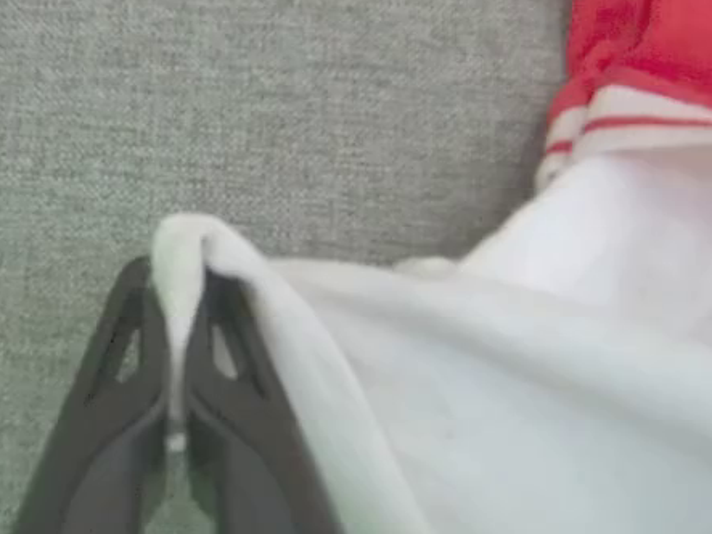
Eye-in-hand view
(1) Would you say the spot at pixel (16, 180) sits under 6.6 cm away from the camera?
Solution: no
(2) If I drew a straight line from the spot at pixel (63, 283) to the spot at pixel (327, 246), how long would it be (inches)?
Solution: about 1.6 in
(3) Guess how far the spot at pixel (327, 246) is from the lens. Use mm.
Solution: about 120 mm
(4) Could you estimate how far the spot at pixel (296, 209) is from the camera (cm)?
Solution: about 12.0 cm
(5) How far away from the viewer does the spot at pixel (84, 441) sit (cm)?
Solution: about 7.2 cm
